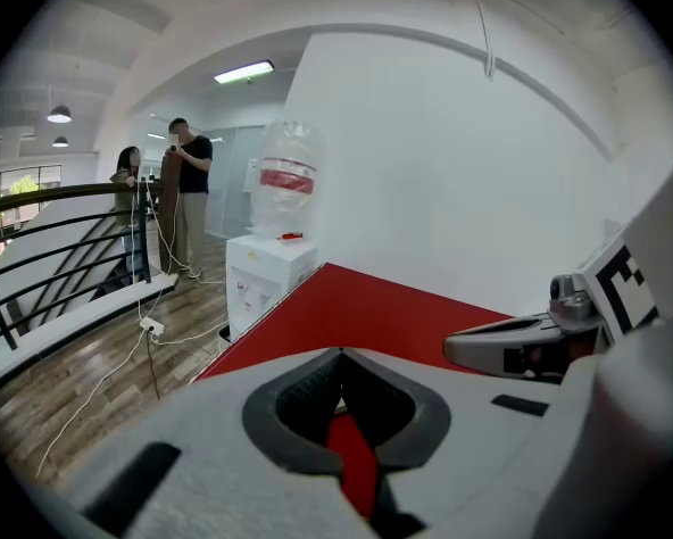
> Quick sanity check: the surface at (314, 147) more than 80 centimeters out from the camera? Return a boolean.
False
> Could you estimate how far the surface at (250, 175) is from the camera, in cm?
289 centimeters.
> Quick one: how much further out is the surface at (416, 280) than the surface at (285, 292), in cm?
20 centimeters.
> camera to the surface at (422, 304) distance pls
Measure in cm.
66 centimeters.
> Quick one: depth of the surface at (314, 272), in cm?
73 centimeters.
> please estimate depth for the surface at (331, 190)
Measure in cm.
78 centimeters.
